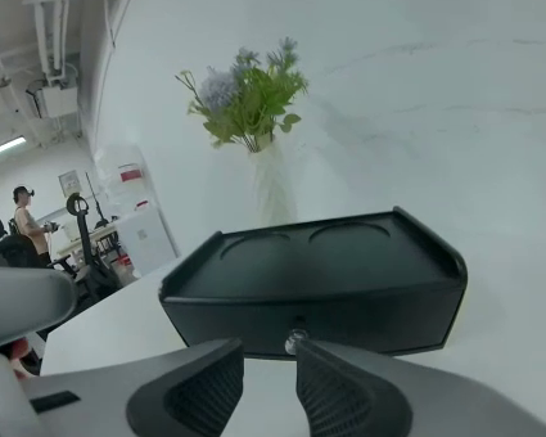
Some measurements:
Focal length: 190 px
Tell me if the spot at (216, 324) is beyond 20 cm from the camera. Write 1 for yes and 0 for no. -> 0
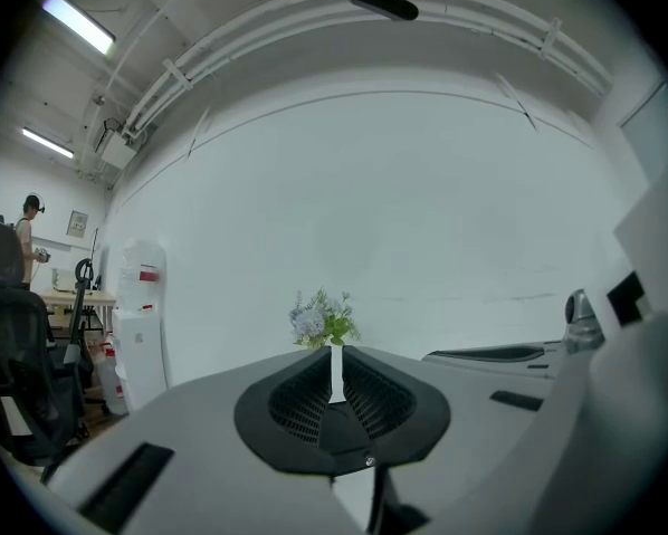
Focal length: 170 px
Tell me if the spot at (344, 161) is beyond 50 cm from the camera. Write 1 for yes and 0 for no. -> 1
